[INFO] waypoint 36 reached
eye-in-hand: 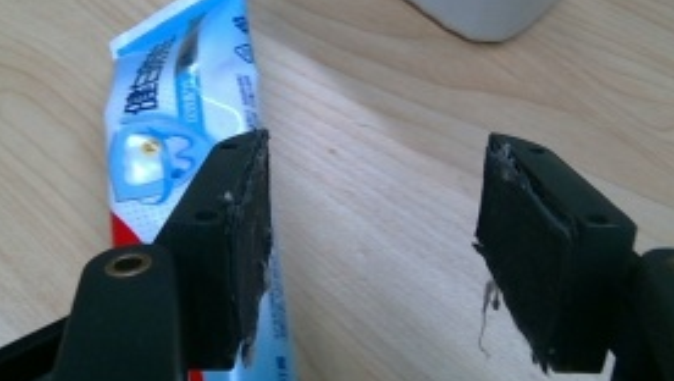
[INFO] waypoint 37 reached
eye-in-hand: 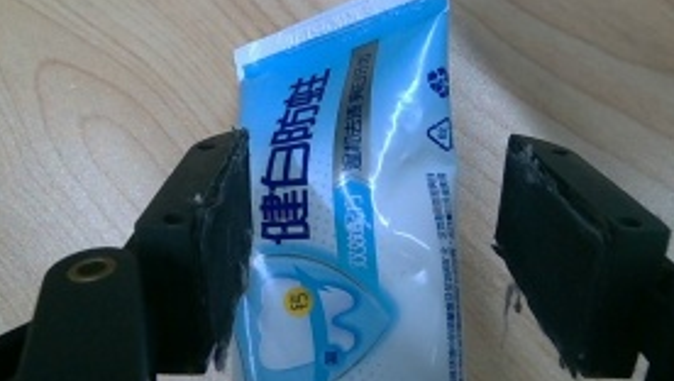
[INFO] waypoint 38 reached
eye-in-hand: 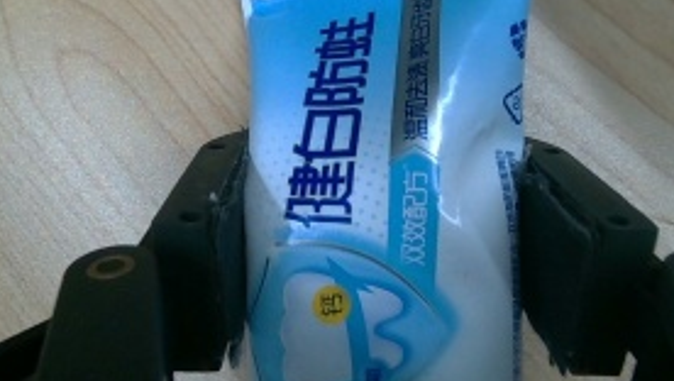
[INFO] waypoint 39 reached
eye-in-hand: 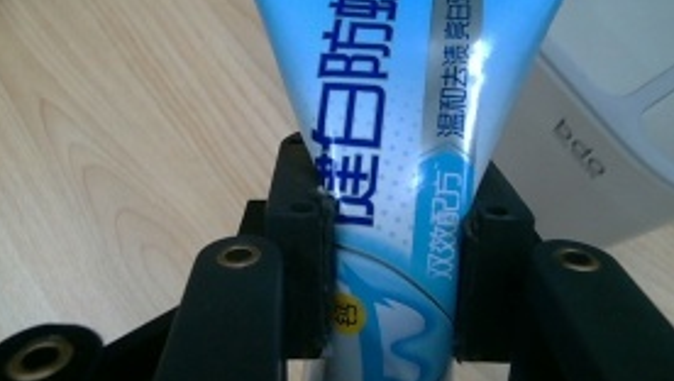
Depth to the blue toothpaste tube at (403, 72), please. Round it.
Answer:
8cm
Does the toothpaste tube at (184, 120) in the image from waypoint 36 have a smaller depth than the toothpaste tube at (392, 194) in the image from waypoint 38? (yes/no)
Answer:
No
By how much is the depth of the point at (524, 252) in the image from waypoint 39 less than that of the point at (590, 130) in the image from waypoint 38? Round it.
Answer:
3cm
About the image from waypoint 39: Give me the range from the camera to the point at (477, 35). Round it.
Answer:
8cm
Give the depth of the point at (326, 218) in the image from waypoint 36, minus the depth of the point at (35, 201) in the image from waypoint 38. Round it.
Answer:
6cm
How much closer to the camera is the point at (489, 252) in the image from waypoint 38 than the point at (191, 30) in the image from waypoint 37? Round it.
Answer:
6cm
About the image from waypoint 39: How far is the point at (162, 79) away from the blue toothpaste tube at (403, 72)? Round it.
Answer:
22cm
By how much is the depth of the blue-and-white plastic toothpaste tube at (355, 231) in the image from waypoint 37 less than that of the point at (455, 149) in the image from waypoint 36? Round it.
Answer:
9cm
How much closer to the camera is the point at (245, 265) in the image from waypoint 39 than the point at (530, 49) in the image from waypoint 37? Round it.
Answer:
6cm
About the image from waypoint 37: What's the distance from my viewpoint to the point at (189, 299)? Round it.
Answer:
7cm
